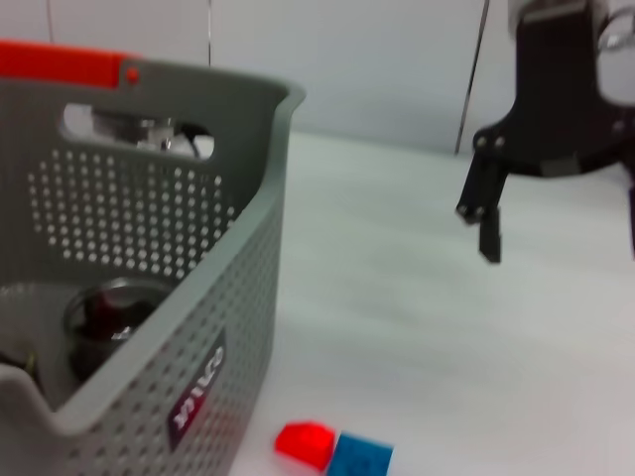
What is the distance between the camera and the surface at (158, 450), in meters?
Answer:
0.223
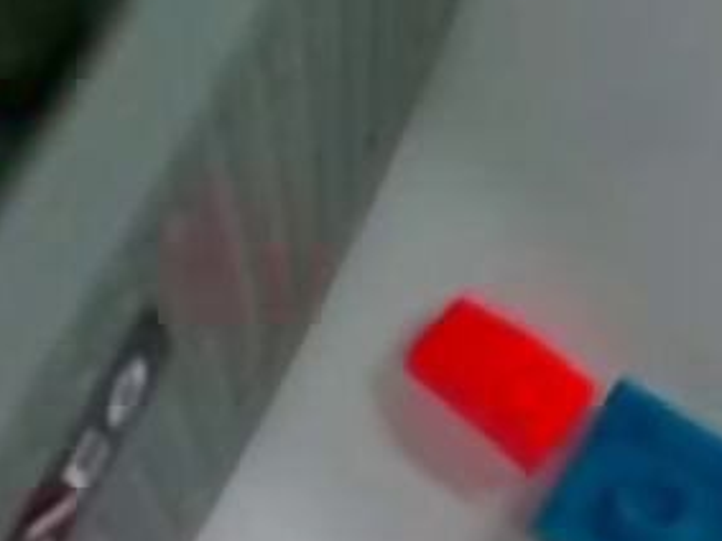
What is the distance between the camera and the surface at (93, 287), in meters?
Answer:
0.133
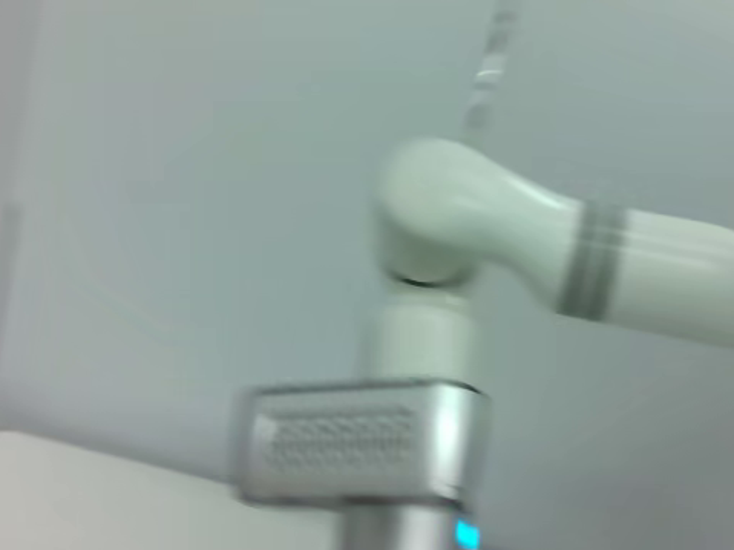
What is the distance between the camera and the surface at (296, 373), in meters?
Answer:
0.871
